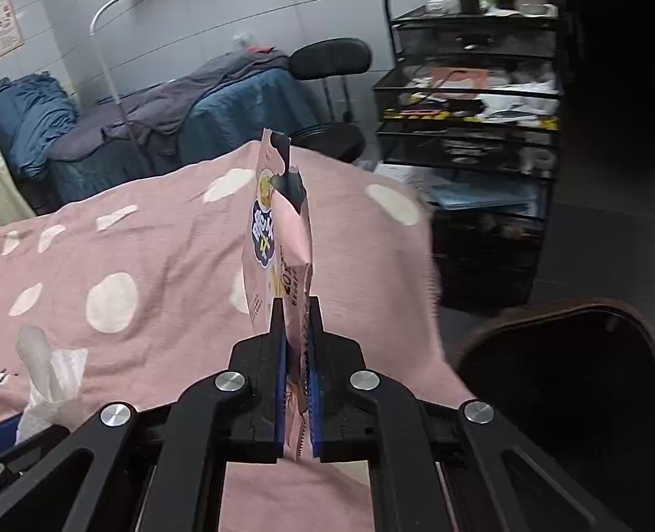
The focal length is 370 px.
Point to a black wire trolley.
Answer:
[473,119]

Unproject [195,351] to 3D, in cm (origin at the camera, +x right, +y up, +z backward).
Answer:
(-10.9, -7.5, -29.1)

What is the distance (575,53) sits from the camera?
2139mm

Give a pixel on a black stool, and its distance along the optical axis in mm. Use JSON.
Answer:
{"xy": [329, 59], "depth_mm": 1106}

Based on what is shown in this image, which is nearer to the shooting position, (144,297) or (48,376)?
(48,376)

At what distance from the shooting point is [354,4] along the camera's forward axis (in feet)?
3.347

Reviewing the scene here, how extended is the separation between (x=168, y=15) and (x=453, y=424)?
1966 mm

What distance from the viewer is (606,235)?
3.697 ft

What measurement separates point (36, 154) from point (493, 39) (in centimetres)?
203.3

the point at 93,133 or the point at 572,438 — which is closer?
the point at 572,438

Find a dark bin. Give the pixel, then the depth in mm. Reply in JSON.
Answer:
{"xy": [580, 400], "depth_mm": 323}

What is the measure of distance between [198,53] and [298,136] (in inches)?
32.07

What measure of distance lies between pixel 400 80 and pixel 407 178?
0.657 feet

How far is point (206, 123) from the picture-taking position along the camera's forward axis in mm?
921

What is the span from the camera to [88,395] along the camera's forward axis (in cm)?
27.2

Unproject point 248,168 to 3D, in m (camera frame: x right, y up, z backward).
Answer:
(-0.095, 0.119, -0.431)

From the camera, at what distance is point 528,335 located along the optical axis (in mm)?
286

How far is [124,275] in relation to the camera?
0.361 meters

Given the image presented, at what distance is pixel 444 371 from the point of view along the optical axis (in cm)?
24.8

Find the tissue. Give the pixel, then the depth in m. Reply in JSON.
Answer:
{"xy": [50, 382], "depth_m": 0.137}

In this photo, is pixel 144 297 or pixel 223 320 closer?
pixel 223 320
